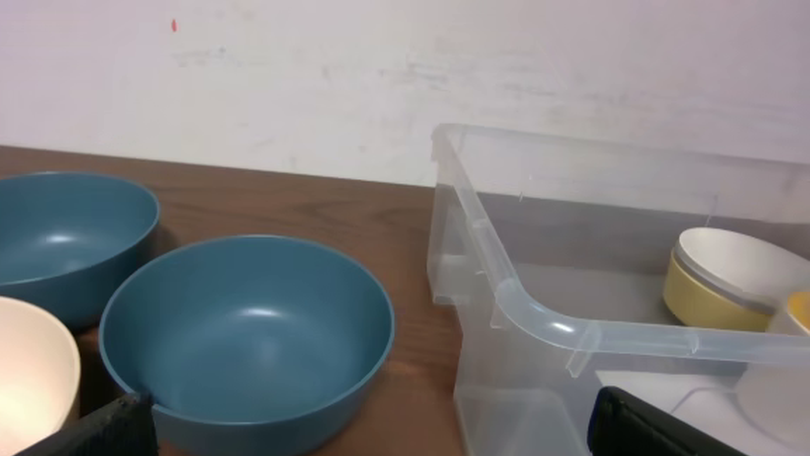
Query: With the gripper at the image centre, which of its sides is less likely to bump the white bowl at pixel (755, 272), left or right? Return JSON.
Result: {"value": "left"}
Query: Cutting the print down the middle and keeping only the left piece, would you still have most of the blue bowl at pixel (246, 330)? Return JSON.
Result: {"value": "yes"}
